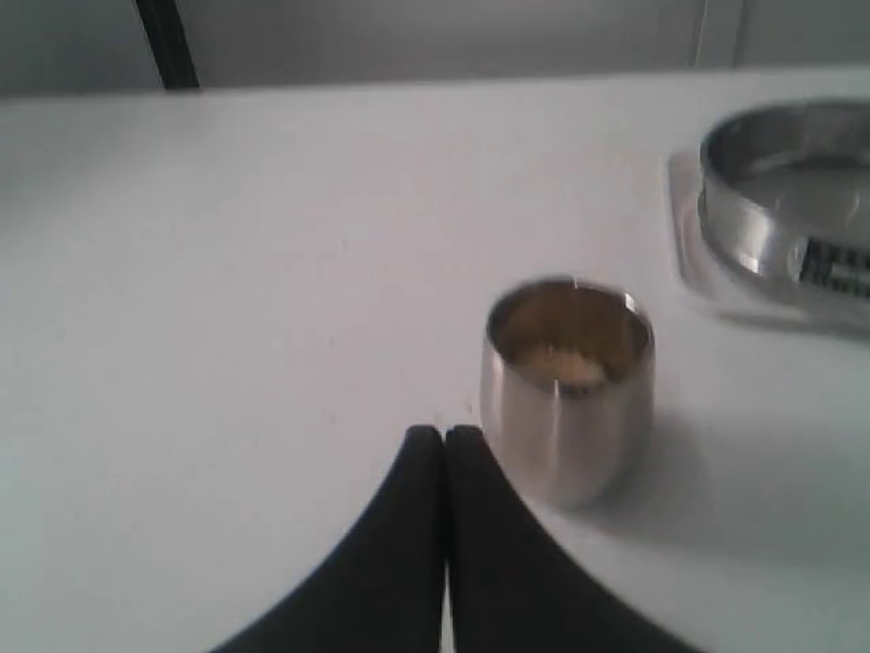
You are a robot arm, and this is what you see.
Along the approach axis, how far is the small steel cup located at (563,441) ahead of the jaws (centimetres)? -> around 11.9 cm
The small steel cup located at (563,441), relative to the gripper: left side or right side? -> right
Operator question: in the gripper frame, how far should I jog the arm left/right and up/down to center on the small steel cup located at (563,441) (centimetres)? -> right: 4.8 cm, down: 6.9 cm
